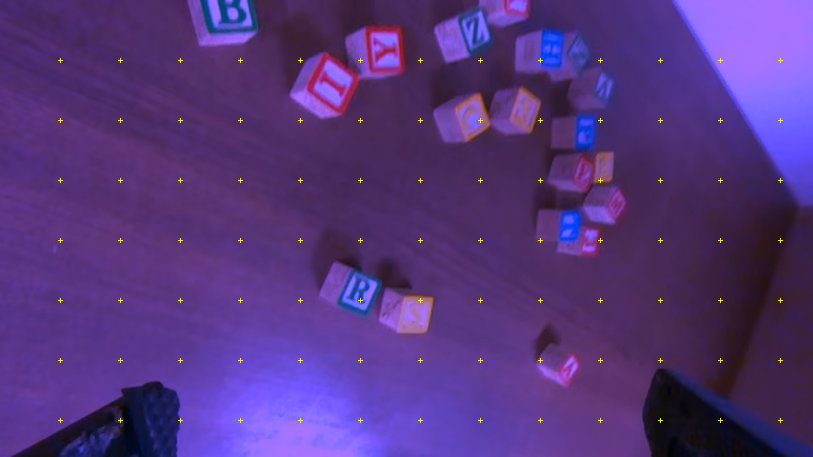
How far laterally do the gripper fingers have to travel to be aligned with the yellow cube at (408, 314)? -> 9 mm to the right
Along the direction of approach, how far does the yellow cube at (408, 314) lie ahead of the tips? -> 233 mm
